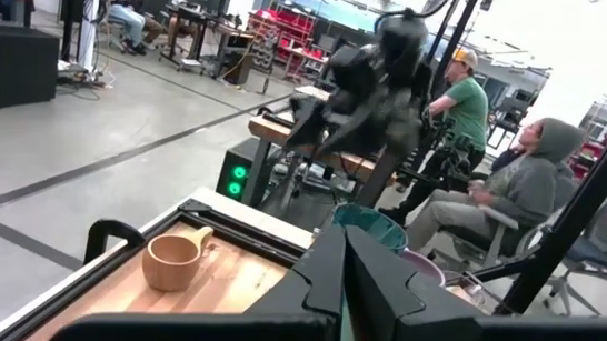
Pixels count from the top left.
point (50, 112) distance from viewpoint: 3.1 m
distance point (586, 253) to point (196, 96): 4.6 m
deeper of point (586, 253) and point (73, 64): point (73, 64)
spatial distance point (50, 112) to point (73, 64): 1.0 m
